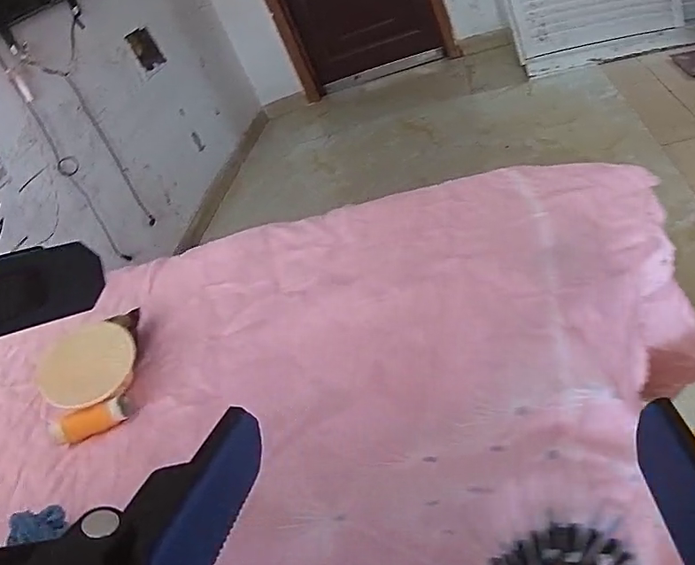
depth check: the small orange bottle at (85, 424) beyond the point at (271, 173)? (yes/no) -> No.
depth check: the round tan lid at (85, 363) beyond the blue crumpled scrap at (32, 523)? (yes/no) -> Yes.
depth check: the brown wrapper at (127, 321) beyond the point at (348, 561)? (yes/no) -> Yes.
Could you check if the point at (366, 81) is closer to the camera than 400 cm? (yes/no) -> Yes.
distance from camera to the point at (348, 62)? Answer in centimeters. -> Approximately 285.0 cm.
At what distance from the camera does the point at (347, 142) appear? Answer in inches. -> It's 93.3 in away.
